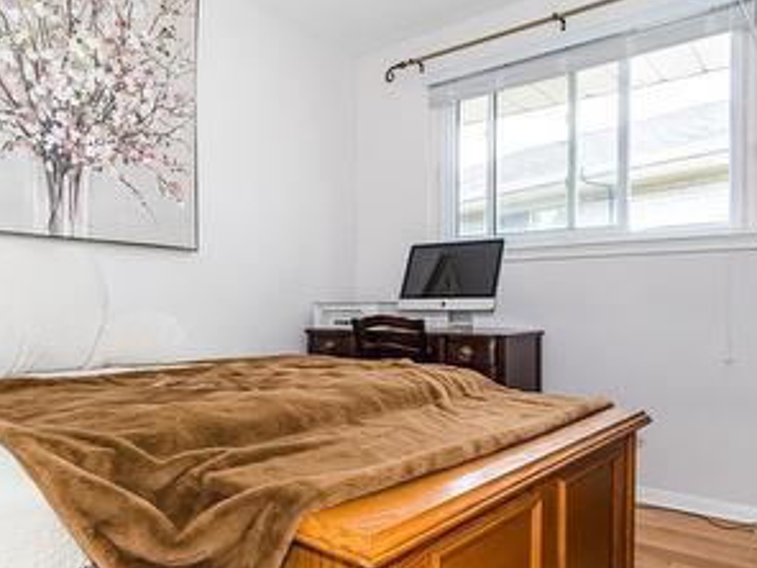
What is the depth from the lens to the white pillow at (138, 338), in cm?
226.6
